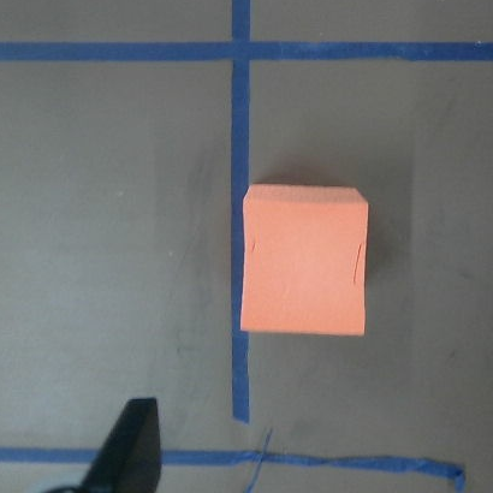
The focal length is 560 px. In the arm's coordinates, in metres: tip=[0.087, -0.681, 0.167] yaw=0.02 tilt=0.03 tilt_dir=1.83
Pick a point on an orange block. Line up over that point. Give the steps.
Orange block: at (303, 231)
Going straight down, the gripper lands at: (312, 312)
Error right in the picture: about -0.003 m
Error up in the picture: about 0.039 m
Picture right, in the arm's axes = (cos(yaw), sin(yaw)) = (cos(0.02), sin(0.02)) = (1.000, 0.020)
Picture up, in the arm's axes = (-sin(yaw), cos(yaw)) = (-0.020, 1.000)
Move = error right * picture right + error up * picture up = -0.003 * (1.000, 0.020) + 0.039 * (-0.020, 1.000) = (-0.004, 0.039) m
New position = tip + move = (0.087, -0.681) + (-0.004, 0.039) = (0.083, -0.642) m
Distance to move = sqrt((-0.004)^2 + 0.039^2) = 0.039 m
Lined up before moving (within 0.02 m)? 0.039 >= 0.02, so no
